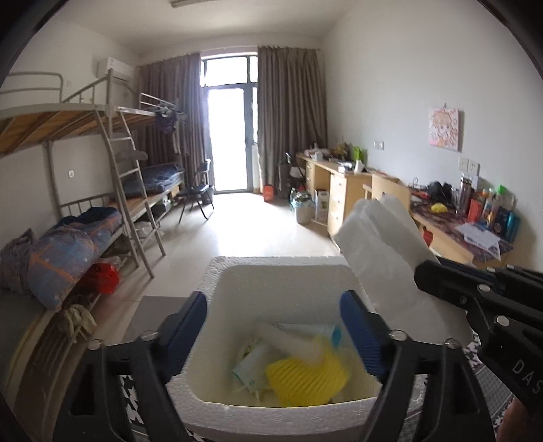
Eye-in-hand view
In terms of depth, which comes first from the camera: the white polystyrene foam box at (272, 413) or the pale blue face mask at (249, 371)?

the white polystyrene foam box

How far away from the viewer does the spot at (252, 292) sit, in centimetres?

I'd estimate 22.4 cm.

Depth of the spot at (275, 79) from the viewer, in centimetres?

275.2 cm.

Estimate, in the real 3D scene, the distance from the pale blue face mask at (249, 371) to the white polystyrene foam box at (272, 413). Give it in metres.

Around 0.117 m, point to point.

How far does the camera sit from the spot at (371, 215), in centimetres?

12.7 cm or so.

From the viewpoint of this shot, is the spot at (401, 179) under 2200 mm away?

Yes

